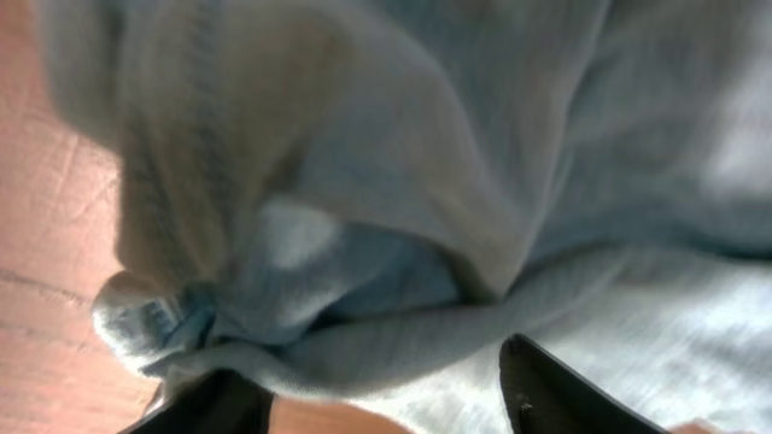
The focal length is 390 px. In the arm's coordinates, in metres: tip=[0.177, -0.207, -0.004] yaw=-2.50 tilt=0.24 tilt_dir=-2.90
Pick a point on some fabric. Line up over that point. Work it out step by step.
Fabric: at (436, 175)
Going straight down, the gripper lands at: (385, 355)
Error right in the image: about 0.010 m
Error up in the image: about 0.048 m
Image right, in the arm's axes = (cos(yaw), sin(yaw)) = (cos(-2.50), sin(-2.50)) = (-0.801, -0.598)
Image up, in the arm's axes = (-sin(yaw), cos(yaw)) = (0.598, -0.801)
Move = error right * image right + error up * image up = 0.010 * (-0.801, -0.598) + 0.048 * (0.598, -0.801) = (0.021, -0.044) m
Target = tip + move = (0.177, -0.207) + (0.021, -0.044) = (0.198, -0.251) m
Distance to move = sqrt(0.021^2 + (-0.044)^2) = 0.049 m
Lined up already (within 0.02 m)? 0.049 >= 0.02, so no
